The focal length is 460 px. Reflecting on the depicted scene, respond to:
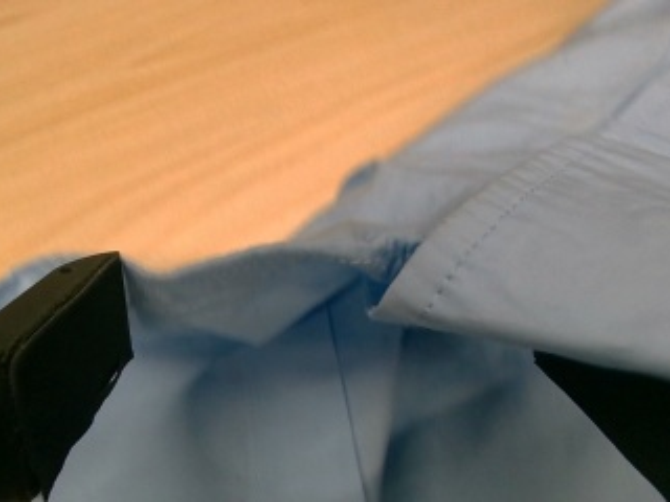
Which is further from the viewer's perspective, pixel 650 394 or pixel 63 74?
pixel 63 74

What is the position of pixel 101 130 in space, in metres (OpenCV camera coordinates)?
(-0.084, -0.044, 0.156)

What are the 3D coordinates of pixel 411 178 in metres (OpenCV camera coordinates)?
(0.022, -0.021, 0.135)

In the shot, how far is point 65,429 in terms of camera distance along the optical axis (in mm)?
66

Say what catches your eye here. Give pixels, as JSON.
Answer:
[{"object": "stitched hem", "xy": [518, 283]}]

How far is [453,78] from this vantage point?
0.165m

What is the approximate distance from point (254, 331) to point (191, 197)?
2.26 inches

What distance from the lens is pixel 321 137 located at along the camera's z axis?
15.3 centimetres

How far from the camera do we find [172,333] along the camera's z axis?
0.107 meters

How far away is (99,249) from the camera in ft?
0.440

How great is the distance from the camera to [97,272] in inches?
3.01

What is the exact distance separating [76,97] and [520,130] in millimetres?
159

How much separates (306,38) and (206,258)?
99mm

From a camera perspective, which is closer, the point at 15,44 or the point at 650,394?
the point at 650,394

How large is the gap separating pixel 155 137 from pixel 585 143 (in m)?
0.140

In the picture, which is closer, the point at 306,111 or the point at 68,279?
the point at 68,279

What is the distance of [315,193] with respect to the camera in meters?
0.143

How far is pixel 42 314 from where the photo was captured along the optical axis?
2.49 inches
